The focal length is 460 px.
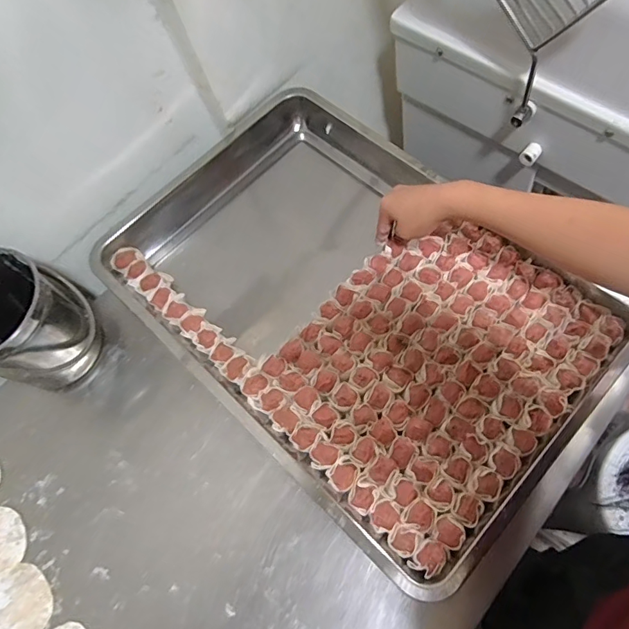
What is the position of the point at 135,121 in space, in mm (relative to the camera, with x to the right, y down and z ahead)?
(-215, -238, 621)

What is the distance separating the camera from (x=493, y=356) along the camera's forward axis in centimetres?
49.7

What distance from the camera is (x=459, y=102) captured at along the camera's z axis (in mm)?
697

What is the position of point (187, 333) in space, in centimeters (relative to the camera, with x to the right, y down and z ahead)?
(-14.8, 2.5, 58.9)

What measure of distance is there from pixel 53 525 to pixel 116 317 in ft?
0.83

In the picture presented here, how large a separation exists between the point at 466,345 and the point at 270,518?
0.29m

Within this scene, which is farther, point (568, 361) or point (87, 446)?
point (87, 446)

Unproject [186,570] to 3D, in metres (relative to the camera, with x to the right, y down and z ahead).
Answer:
(-0.130, 0.271, 0.499)

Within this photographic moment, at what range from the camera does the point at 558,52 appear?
0.54 m

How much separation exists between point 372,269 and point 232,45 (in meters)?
0.34

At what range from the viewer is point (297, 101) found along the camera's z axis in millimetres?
682

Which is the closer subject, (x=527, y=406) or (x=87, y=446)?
(x=527, y=406)

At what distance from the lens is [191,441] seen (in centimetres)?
55.6

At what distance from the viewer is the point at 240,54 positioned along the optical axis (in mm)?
637

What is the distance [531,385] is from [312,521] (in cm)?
28.1

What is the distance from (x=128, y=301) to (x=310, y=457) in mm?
298

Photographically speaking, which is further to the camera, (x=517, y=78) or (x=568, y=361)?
(x=517, y=78)

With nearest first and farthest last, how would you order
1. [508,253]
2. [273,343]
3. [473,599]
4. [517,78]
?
[473,599] < [508,253] < [517,78] < [273,343]

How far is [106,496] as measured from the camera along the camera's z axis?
55.0cm

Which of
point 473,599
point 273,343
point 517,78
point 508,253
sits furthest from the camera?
point 273,343

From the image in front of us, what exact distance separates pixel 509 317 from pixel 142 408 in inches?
17.83

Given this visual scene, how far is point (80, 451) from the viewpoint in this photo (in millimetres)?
580

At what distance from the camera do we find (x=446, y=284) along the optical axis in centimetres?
53.9
